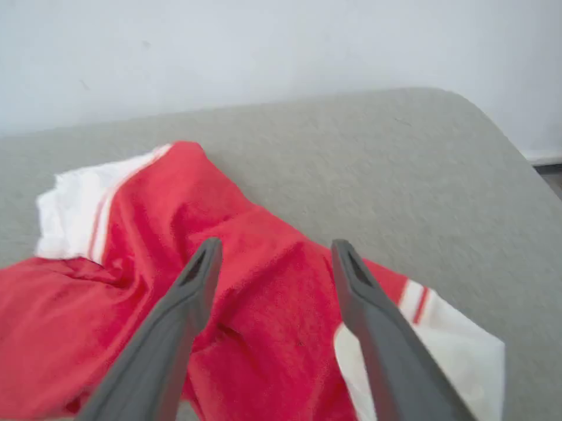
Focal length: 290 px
### What's the camera depth reading for the point at (58, 118)?
A. 2.888 metres
B. 0.501 metres
C. 0.899 metres
D. 1.611 metres
B. 0.501 metres

### Assess if the point at (157, 15) is at a larger distance from the camera than the point at (261, 166).
A. No
B. Yes
B. Yes

### Find the real distance, not the image one, between the point at (261, 166) and the point at (555, 130).
A. 0.374 metres
B. 0.104 metres
C. 0.198 metres
D. 0.709 metres
D. 0.709 metres

### Find the distance between the point at (555, 130) and the camera.
A. 0.616 metres
B. 1.030 metres
C. 0.368 metres
A. 0.616 metres

### Along the viewing direction, how far away is the point at (127, 96)?
A. 0.480 metres
B. 0.728 metres
A. 0.480 metres

### How far are the point at (127, 96) and the point at (393, 356) from each other?
A. 5.712 metres
B. 0.553 metres
C. 1.204 metres
D. 2.623 metres
B. 0.553 metres

### Looking at this photo, what's the depth of the point at (393, 356)?
A. 0.040 metres
B. 0.065 metres
C. 0.015 metres
D. 0.024 metres
B. 0.065 metres

### Tell me the distance between the camera and the point at (367, 104).
A. 0.367 metres
B. 0.202 metres
C. 0.667 metres
A. 0.367 metres

